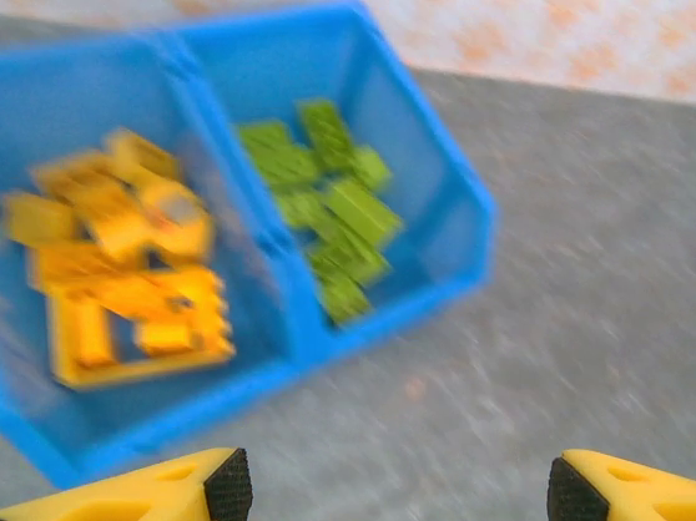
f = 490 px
Assuming x increases rightward, does the blue bin at <181, 84> have a larger x-coordinate than the image's centre pixel?
no

If the blue bin at <181, 84> were slid straight up to the top edge of the photo, would it still be in the left half?
yes

